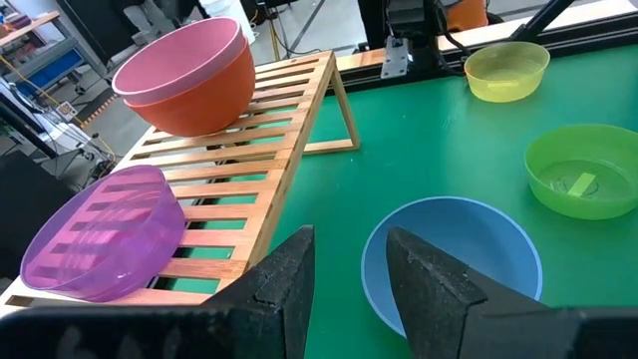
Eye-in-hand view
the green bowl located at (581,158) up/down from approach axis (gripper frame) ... 5.0 centimetres down
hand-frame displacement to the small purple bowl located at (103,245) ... 21.0 centimetres to the left, 9.8 centimetres down, 15.7 centimetres forward
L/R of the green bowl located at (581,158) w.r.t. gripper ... right
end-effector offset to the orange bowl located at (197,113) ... 13.8 centimetres to the left, 1.0 centimetres up, 23.8 centimetres forward
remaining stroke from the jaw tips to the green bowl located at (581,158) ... 28.4 centimetres
